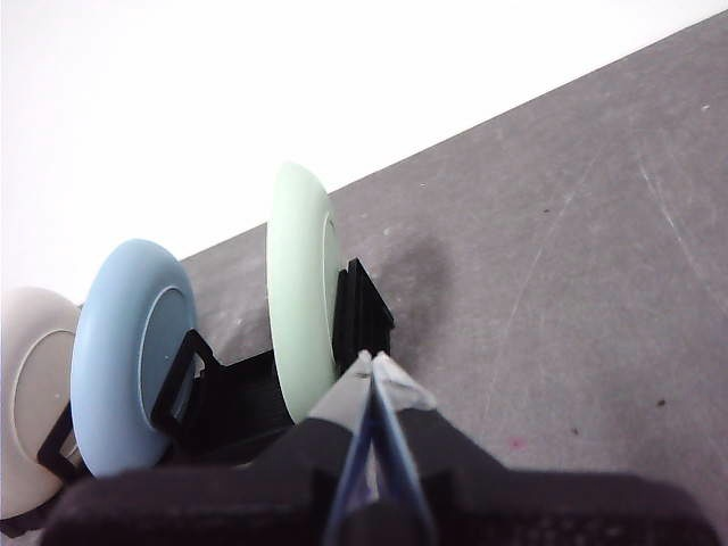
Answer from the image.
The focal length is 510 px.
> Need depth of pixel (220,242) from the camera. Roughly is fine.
84 centimeters
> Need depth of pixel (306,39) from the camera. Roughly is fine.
69 centimeters
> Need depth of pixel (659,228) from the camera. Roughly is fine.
42 centimeters
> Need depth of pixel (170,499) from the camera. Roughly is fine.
5 centimeters
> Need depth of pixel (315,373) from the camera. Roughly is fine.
33 centimeters
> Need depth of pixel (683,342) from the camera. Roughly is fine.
33 centimeters
